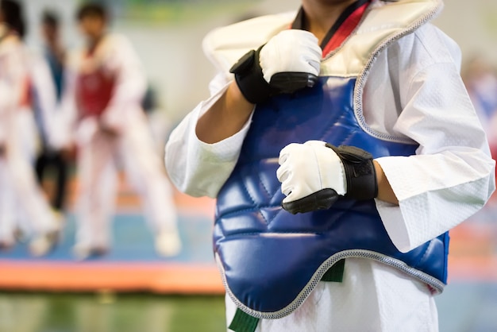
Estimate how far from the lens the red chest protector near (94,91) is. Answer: 427.0 cm.
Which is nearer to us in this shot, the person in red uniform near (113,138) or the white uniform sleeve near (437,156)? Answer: The white uniform sleeve.
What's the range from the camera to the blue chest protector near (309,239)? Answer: 147.8 cm.
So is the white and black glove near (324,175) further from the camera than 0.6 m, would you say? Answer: Yes.
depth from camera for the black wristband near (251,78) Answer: 155.7 cm.
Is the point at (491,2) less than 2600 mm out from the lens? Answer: No.
